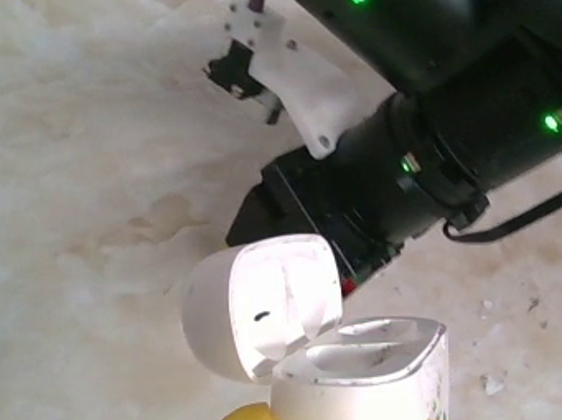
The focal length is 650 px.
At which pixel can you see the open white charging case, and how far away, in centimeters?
(363,399), 8.0 centimeters

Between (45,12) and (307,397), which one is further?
(45,12)

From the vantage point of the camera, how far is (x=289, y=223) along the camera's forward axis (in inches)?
10.78

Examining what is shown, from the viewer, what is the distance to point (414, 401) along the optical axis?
3.28 inches

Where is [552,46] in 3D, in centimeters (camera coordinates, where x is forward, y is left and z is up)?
(21.1, -9.1, 5.5)

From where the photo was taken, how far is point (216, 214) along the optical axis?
0.389m

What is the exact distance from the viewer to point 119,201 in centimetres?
37.3

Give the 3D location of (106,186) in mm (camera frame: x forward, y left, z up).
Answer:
(376, 98, 13)

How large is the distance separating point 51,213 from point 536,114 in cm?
25.2

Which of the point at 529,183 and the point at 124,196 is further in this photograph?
the point at 529,183

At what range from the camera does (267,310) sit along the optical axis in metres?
0.096

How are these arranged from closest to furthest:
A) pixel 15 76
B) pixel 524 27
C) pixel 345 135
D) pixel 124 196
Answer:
pixel 524 27
pixel 345 135
pixel 124 196
pixel 15 76

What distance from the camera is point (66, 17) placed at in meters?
0.442

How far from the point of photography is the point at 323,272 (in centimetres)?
11.8

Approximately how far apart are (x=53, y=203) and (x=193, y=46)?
165mm

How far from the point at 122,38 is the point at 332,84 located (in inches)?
7.85

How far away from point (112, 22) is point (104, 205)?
5.96 inches

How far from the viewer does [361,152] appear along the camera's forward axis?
27.3 cm
